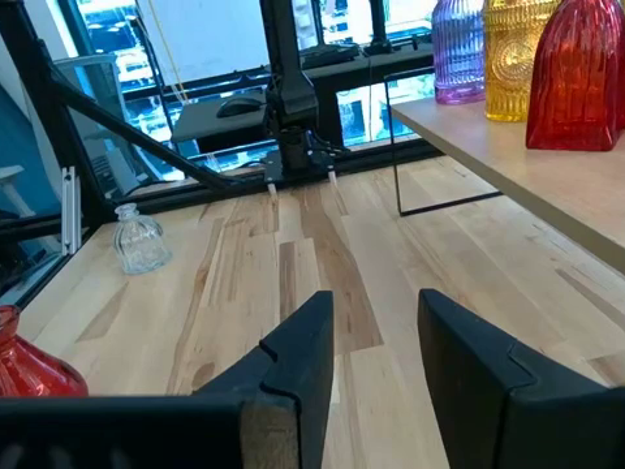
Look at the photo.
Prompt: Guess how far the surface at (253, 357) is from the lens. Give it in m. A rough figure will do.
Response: 0.07 m or so.

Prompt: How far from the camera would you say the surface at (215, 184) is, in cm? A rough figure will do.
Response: Approximately 75 cm.

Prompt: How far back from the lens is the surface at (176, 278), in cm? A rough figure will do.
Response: Around 53 cm.

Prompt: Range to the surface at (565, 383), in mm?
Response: That's 58 mm.

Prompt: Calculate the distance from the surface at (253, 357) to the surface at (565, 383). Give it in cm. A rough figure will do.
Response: The distance is about 5 cm.

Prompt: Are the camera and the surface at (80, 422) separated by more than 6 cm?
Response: no

